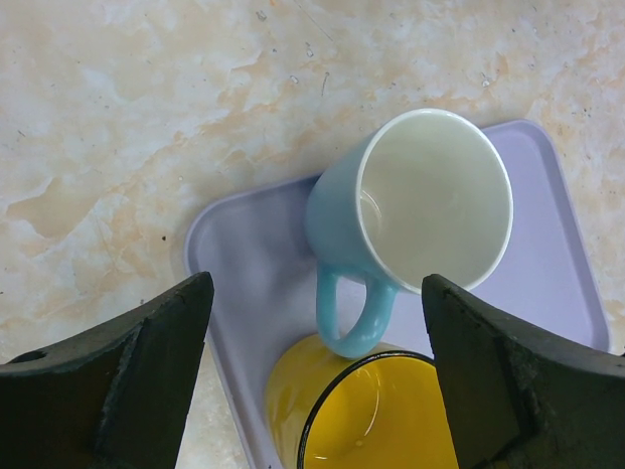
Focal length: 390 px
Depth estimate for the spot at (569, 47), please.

Close to 359 mm.

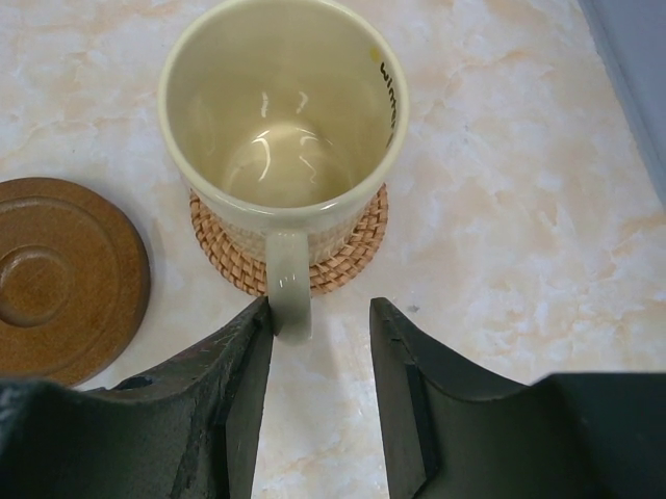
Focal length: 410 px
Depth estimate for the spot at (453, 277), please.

Close to 227 mm.

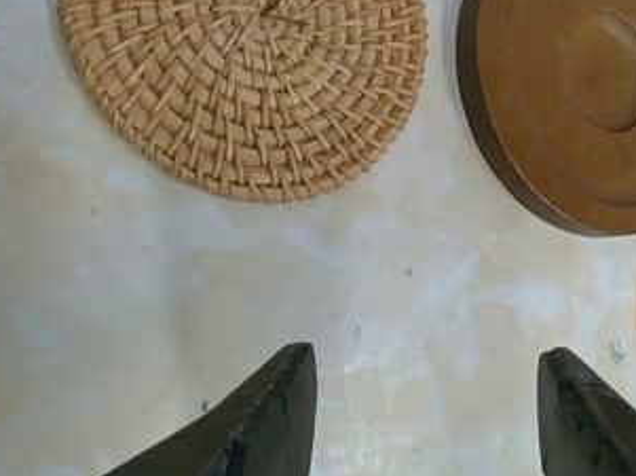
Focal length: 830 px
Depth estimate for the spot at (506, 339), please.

Close to 249 mm.

